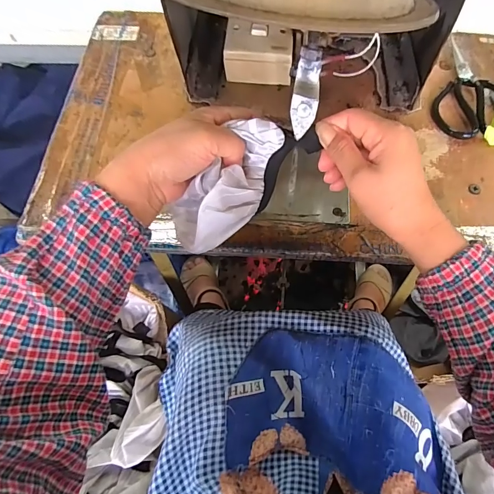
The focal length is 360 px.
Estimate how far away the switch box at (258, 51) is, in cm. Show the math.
Endpoints: (223, 50), (292, 50)
Actual span ≈ 9.1 cm
Span in the image = 292 - 223 = 69 px
Distance = focal length * actual span / span in the image = 360 * 9.1 / 69 = 47.5 cm
